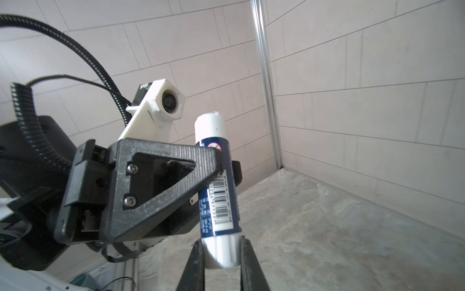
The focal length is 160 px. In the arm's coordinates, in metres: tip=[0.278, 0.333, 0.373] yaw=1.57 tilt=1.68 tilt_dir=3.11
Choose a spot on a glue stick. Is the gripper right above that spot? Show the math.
Glue stick: at (220, 221)
Where the gripper would land: (222, 250)
Offset right in the picture: about 0.004 m
Offset up in the picture: about 0.002 m
Picture right, in the arm's axes = (cos(yaw), sin(yaw)) = (cos(1.57), sin(1.57)) = (0.001, 1.000)
Picture up, in the arm's axes = (-sin(yaw), cos(yaw)) = (-1.000, 0.001)
Move = offset right * picture right + offset up * picture up = 0.004 * (0.001, 1.000) + 0.002 * (-1.000, 0.001) = (-0.002, 0.004) m
New position = tip + move = (0.278, 0.333) + (-0.002, 0.004) = (0.276, 0.337) m
Length of the move = sqrt((-0.002)^2 + 0.004^2) = 0.004 m
Lined up (within 0.02 m)? 0.004 < 0.02, so yes
